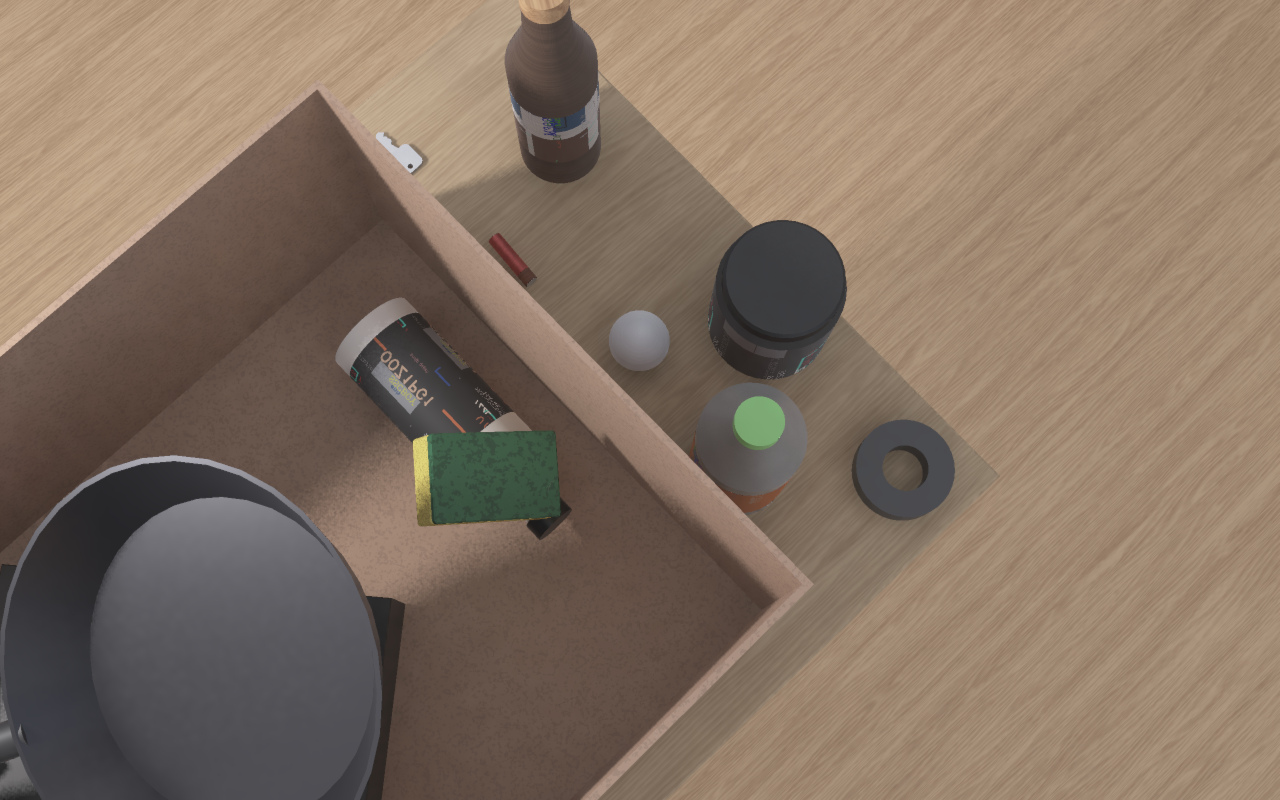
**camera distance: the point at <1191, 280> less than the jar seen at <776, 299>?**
no

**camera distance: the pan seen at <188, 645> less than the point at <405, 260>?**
yes

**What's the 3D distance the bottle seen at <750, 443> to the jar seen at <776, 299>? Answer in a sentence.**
The distance is about 11.9 cm.

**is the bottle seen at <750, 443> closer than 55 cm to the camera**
no

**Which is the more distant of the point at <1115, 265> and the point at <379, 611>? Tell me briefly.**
Looks like the point at <1115, 265>.

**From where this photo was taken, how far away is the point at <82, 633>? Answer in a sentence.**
The point at <82, 633> sits about 79.0 cm away.

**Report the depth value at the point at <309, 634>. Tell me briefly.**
Looks like 74.9 cm.

